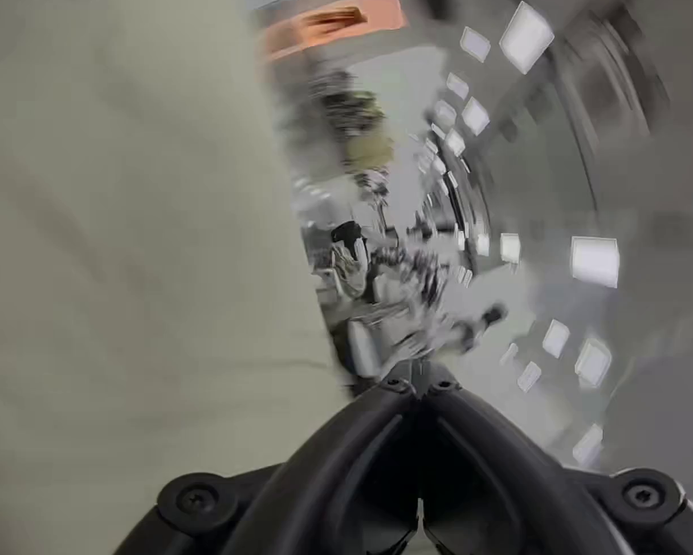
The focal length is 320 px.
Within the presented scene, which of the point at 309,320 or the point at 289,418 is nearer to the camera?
the point at 289,418

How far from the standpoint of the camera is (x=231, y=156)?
64.0 cm

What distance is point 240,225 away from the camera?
0.657 metres

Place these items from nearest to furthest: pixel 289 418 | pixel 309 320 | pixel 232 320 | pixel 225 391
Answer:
pixel 225 391
pixel 232 320
pixel 289 418
pixel 309 320

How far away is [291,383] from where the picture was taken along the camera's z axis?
0.835m

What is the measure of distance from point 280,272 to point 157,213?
1.606 feet

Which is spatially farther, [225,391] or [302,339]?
[302,339]

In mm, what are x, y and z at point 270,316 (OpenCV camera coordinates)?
(-180, 95, 765)

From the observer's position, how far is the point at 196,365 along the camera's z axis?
0.438m

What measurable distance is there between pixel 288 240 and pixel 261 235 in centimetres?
21.0

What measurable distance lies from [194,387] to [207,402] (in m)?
0.038

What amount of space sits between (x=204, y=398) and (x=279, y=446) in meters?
0.312

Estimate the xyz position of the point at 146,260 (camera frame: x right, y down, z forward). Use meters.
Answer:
(-0.256, -0.012, 0.371)

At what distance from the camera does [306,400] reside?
3.062 ft

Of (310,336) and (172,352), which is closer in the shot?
(172,352)

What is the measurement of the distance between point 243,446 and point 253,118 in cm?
75.1

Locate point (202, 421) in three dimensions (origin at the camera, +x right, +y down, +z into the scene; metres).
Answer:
(-0.214, 0.209, 0.423)

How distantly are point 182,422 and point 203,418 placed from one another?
0.171 feet

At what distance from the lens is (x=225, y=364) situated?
52.3cm

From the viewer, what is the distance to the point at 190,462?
0.369 metres

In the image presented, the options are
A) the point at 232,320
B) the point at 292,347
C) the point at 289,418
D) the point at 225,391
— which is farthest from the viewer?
the point at 292,347

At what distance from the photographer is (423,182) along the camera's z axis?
777.3 cm

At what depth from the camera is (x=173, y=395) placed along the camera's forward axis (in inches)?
14.61
